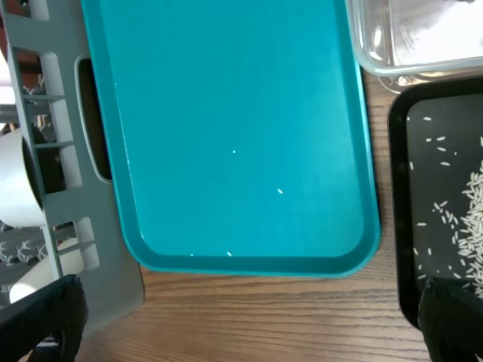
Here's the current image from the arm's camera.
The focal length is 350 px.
* **end effector to the black tray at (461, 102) axial (millimetres):** 189
* **wrist-cam vertical offset from the gripper's centerline to the black tray (millimetres):** 6 up
* **side shift to align with the black tray (millimetres):** 158 to the right
